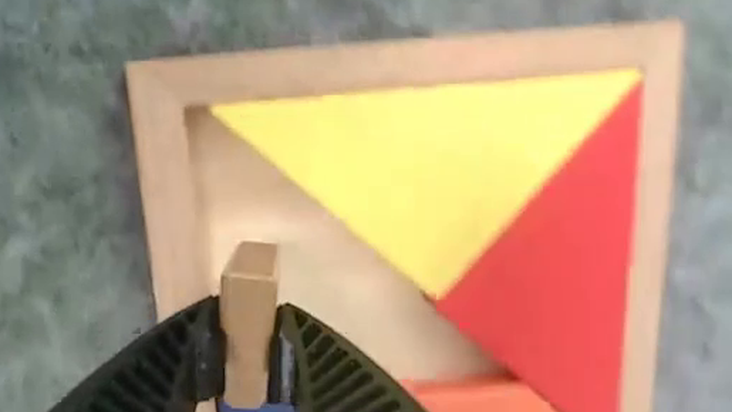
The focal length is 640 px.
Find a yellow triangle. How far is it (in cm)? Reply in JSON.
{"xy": [427, 164], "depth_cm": 13.9}
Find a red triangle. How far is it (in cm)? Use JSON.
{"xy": [562, 264], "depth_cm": 15.0}
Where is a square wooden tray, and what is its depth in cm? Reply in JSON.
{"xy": [152, 206], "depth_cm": 13.1}
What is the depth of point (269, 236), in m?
0.144
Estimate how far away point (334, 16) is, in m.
0.136
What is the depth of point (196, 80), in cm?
12.7
